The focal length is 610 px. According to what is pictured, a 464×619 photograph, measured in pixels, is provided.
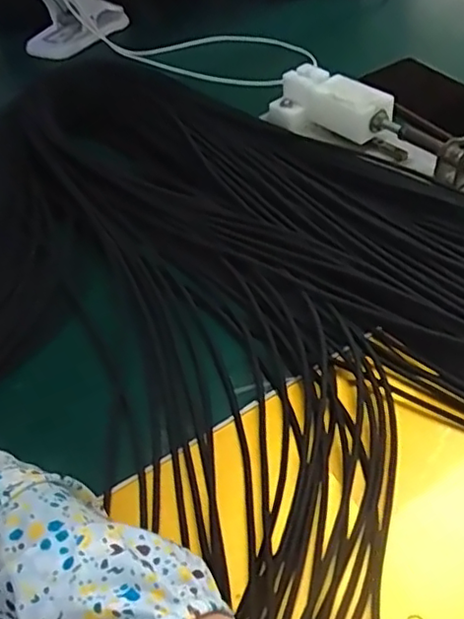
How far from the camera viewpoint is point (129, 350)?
422 mm

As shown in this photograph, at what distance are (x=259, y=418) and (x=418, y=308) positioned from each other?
0.128m

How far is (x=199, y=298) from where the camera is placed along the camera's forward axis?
0.463m

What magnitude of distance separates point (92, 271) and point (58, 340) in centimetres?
6.6

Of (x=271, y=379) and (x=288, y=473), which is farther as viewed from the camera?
(x=271, y=379)

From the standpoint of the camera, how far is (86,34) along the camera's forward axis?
871mm

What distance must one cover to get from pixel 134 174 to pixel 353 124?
0.205 metres

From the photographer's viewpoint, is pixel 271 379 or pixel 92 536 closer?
pixel 92 536

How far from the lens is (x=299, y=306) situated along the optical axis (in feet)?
1.431

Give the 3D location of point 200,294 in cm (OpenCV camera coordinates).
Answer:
(-2.4, -1.2, 46.5)

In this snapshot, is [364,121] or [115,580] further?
[364,121]

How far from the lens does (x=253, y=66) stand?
2.528ft

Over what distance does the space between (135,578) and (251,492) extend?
0.113 metres

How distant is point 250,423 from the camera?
0.380 m

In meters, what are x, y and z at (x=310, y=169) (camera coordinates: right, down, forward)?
(0.070, -0.124, 0.539)

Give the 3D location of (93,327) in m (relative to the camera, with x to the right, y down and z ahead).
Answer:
(-0.101, 0.013, 0.442)

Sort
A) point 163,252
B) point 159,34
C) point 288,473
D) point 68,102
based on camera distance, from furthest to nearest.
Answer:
point 159,34 > point 68,102 > point 163,252 > point 288,473

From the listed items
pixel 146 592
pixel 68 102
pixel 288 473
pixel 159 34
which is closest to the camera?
pixel 146 592

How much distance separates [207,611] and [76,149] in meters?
0.460

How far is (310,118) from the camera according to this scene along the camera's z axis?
1.938 feet

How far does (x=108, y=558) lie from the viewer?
0.818 ft

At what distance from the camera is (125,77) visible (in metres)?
0.695
